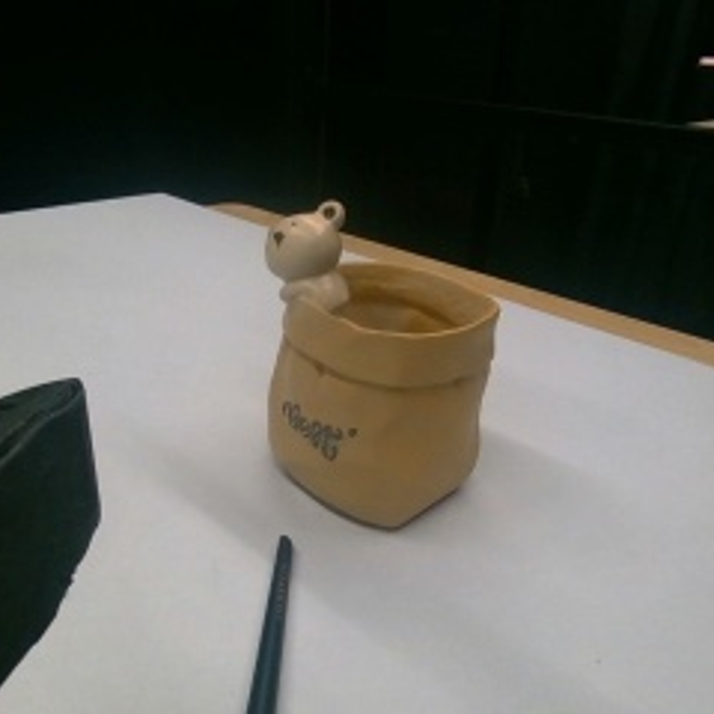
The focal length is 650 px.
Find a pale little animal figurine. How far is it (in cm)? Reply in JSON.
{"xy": [304, 239], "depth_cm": 22.0}
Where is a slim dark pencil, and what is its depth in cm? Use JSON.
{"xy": [269, 655], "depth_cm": 18.1}
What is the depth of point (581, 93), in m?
1.759
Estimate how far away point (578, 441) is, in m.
0.304
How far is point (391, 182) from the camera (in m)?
1.692
